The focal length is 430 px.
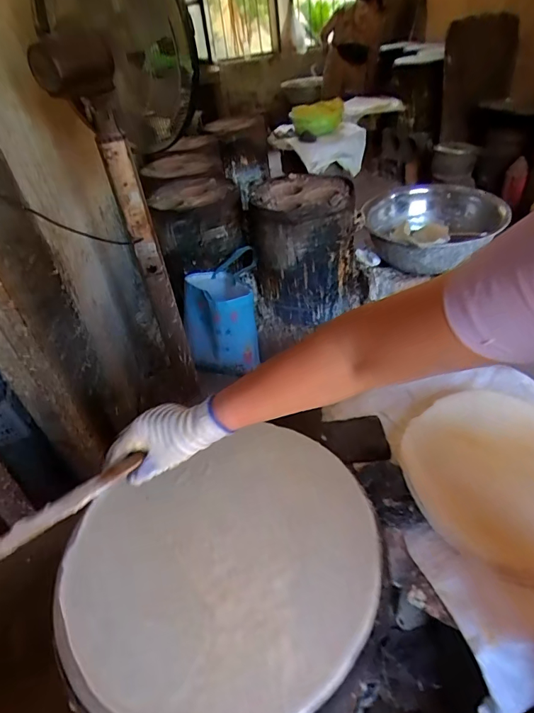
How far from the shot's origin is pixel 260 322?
170.5 cm

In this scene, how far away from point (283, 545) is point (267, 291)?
1.257m

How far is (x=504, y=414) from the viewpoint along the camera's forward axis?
88.7 centimetres

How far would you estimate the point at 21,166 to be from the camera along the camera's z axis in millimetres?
1022

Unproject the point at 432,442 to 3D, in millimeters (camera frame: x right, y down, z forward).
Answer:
(320, 167, 829)

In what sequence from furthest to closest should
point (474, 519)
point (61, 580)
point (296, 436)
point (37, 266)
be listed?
point (37, 266)
point (474, 519)
point (296, 436)
point (61, 580)

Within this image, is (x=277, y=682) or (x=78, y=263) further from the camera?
(x=78, y=263)

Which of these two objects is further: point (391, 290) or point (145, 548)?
point (391, 290)

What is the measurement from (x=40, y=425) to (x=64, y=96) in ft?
3.193

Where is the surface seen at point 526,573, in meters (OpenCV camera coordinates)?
(0.391, 0.327, 0.644)

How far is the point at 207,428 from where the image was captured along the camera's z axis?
1.646 feet

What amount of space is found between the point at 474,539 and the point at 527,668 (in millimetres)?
171

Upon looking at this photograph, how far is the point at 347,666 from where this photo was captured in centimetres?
40.8

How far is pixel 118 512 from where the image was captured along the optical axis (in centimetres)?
56.1

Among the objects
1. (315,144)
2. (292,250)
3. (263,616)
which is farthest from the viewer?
(315,144)

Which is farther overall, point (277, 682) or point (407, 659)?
point (407, 659)

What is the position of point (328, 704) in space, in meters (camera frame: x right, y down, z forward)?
(0.057, 0.320, 0.394)

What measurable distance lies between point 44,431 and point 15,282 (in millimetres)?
603

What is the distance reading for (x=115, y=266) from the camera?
1.713 m

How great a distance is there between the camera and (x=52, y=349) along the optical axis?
116.7cm

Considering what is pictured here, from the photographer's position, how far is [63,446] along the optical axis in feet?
4.852

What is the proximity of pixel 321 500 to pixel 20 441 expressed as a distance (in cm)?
126.0

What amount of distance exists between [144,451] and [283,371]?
209 mm
